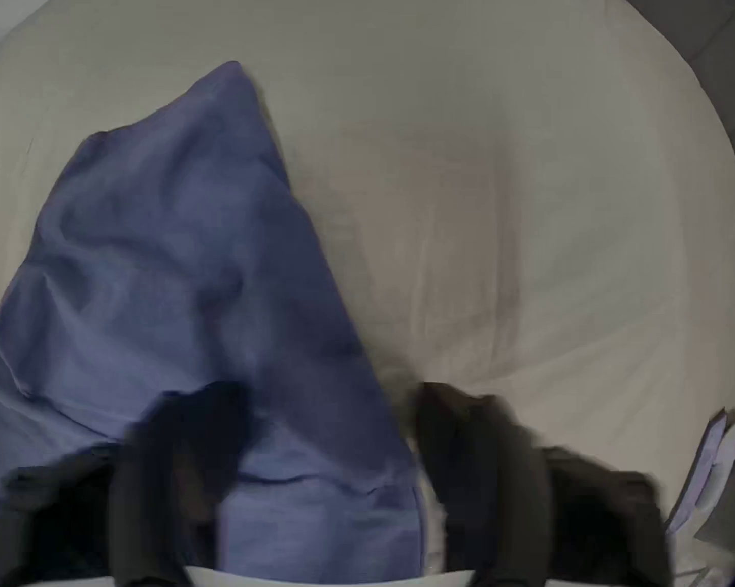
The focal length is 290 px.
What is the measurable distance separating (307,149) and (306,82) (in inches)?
1.56

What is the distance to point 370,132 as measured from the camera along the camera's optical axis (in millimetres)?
112

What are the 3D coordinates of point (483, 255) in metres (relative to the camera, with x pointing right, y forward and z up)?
(0.047, 0.110, 0.014)

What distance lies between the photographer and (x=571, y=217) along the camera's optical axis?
0.116m

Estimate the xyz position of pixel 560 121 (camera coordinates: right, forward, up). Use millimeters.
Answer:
(113, 121, 92)

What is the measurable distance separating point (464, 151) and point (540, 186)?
0.041 m

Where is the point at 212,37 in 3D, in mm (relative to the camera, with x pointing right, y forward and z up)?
(-90, 108, 154)

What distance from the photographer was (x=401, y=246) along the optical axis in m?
0.107

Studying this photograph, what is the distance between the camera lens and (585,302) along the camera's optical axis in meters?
0.114

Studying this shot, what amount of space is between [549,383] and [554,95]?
6.26 inches

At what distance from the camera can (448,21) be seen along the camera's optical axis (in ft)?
0.400

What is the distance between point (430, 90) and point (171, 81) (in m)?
0.146

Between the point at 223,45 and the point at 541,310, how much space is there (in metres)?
0.216

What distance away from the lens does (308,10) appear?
11.4 cm

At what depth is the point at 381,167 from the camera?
0.356 feet

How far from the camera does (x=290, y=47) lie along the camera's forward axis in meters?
0.110

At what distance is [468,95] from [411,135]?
0.142ft

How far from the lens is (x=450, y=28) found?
0.397ft
